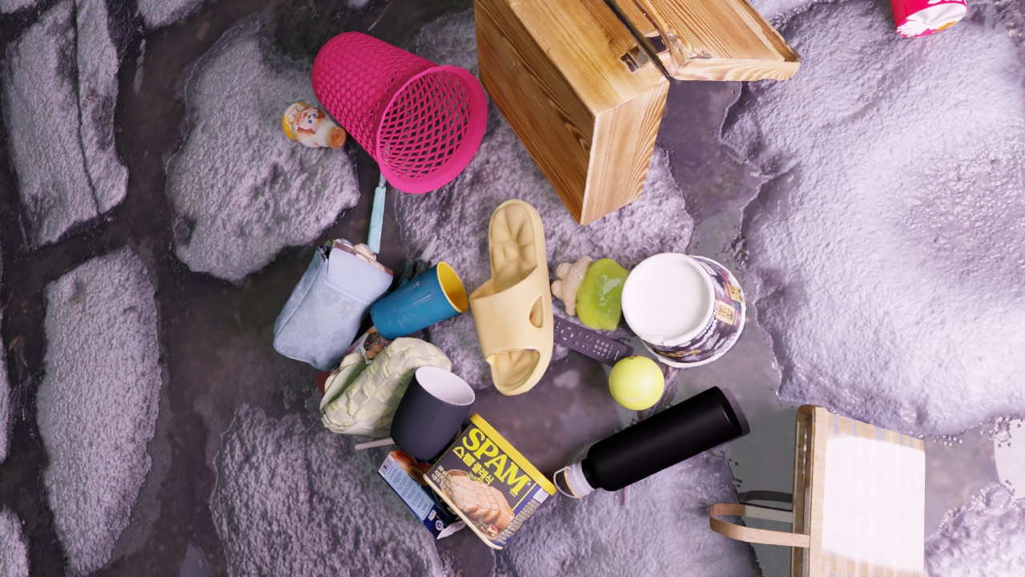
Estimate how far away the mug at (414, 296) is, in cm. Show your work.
Endpoints: (372, 322), (462, 282)
Physical size ≈ 13.7 cm
Apparent size = √((462 − 372)² + (322 − 282)²) = 98 px
Focal length ≈ 730 px
Distance = focal length × physical size ÷ apparent size = 730 × 13.7 ÷ 98 = 102.1 cm
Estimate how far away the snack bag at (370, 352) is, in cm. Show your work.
Endpoints: (318, 388), (379, 335)
Physical size ≈ 12.3 cm
Apparent size = √((379 − 318)² + (388 − 335)²) = 81 px
Distance = focal length × physical size ÷ apparent size = 730 × 12.3 ÷ 81 = 110.9 cm
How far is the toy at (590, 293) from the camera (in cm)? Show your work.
Endpoints: (551, 289), (622, 289)
Physical size ≈ 9.1 cm
Apparent size = 622 − 551 = 71 px
Distance = focal length × physical size ÷ apparent size = 730 × 9.1 ÷ 71 = 93.6 cm
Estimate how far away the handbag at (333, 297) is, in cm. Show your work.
Endpoints: (354, 248), (285, 356)
Physical size ≈ 18.9 cm
Apparent size = √((354 − 285)² + (356 − 248)²) = 128 px
Distance = focal length × physical size ÷ apparent size = 730 × 18.9 ÷ 128 = 107.8 cm
